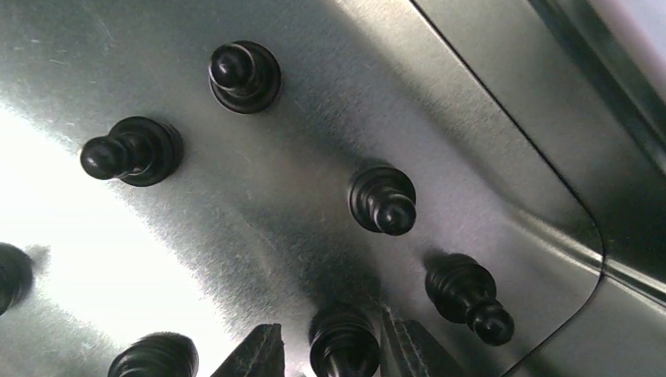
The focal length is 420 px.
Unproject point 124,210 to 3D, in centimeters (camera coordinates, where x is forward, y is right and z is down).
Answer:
(10.2, -5.0, 0.5)

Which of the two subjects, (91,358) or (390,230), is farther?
(91,358)

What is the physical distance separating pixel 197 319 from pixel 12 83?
70 millimetres

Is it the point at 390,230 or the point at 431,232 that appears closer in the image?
the point at 390,230

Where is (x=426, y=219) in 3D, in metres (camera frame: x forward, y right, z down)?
(0.106, 0.023, 0.008)

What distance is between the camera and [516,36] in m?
0.103

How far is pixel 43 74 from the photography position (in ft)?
0.315

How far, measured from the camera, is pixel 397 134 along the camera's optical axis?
0.336 ft

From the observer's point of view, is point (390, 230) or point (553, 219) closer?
point (390, 230)

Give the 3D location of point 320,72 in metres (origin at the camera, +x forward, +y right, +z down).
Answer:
(0.099, -0.003, -0.027)

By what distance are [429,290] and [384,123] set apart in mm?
43

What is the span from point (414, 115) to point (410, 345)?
5.3 centimetres

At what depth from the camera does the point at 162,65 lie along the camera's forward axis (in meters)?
0.097

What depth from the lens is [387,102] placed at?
0.101 m

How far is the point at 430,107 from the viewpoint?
0.102 m

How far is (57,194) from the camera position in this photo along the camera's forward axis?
0.328ft

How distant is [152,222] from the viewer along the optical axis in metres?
0.103

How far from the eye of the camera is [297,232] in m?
0.105

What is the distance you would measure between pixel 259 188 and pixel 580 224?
0.082m

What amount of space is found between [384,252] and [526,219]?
0.037 meters

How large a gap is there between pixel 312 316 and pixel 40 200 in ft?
0.235
